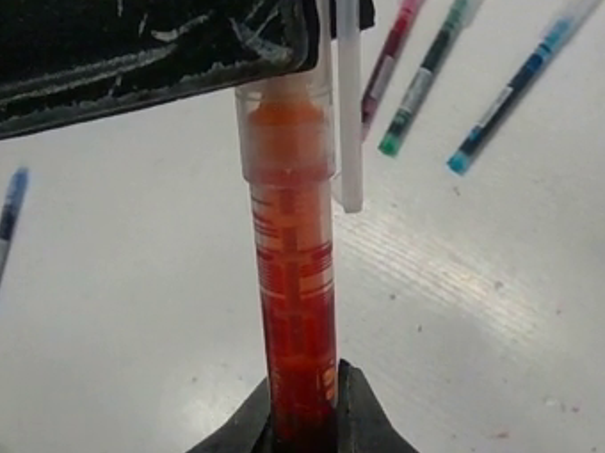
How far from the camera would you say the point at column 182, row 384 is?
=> I'd say 18.1 in.
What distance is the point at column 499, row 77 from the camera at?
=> 17.4 in or so.
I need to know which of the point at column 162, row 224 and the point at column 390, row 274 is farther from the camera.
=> Farther: the point at column 162, row 224
